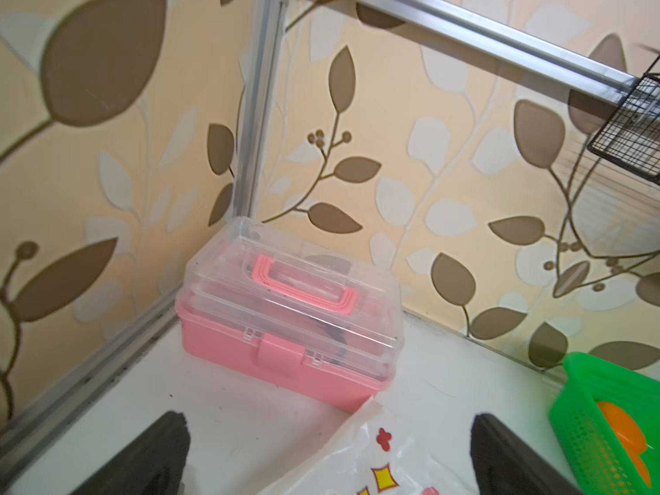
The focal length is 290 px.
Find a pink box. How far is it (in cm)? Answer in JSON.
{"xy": [289, 312], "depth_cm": 31.9}
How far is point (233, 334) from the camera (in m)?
0.32
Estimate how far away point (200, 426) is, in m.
0.31
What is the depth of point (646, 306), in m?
0.48
